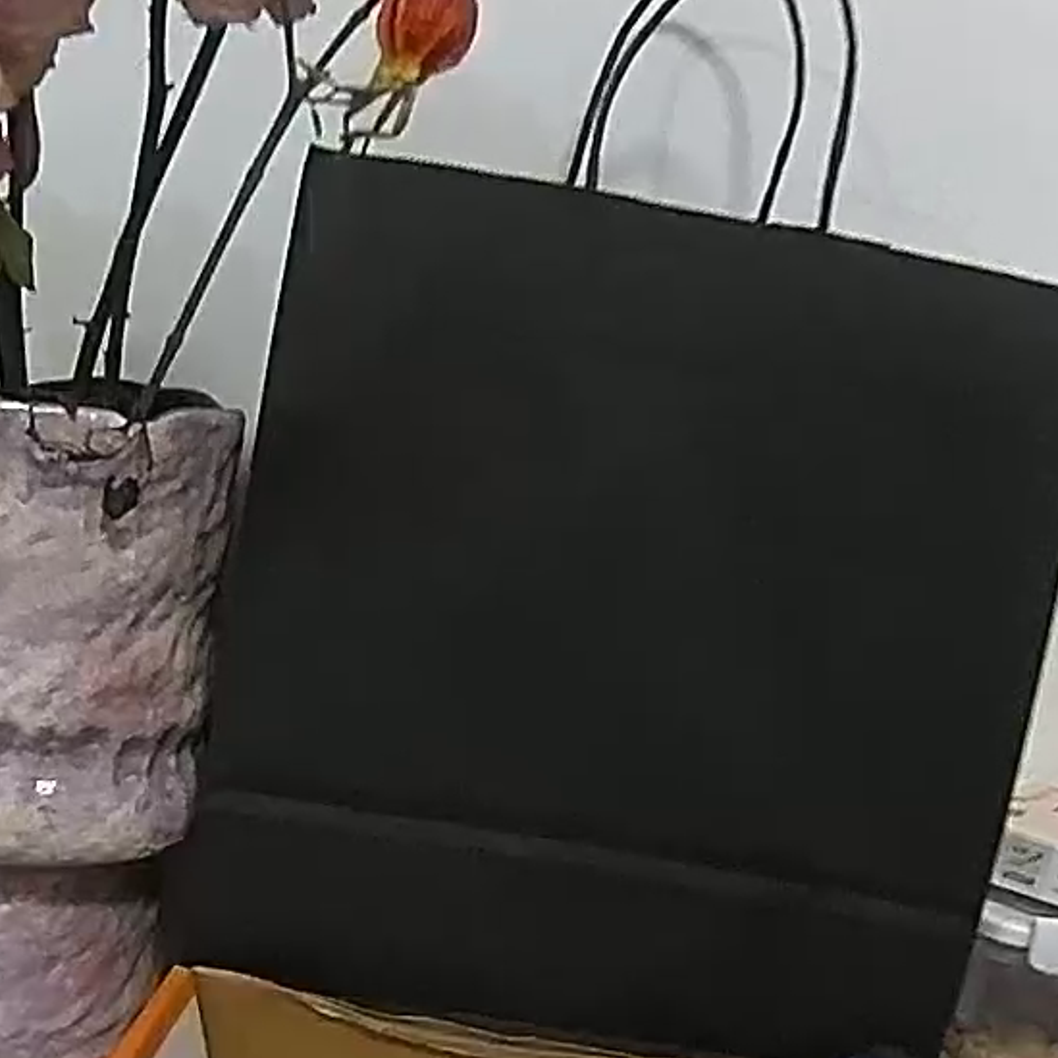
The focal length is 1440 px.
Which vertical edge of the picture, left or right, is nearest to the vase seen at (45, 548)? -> Left
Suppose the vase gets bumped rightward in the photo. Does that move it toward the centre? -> Yes
